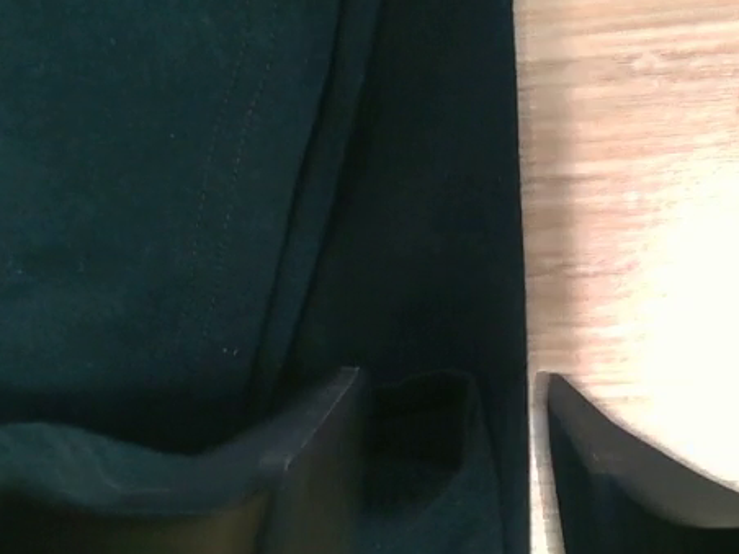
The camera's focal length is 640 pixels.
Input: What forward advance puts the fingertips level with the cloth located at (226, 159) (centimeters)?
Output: Looks like 4.8 cm.
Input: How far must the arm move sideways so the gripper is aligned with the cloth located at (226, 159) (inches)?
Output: Roughly 2.2 in left.
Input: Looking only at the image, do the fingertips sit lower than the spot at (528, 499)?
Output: No.
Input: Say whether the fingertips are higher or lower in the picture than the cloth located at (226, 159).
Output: In the picture, the fingertips appear lower than the cloth located at (226, 159).
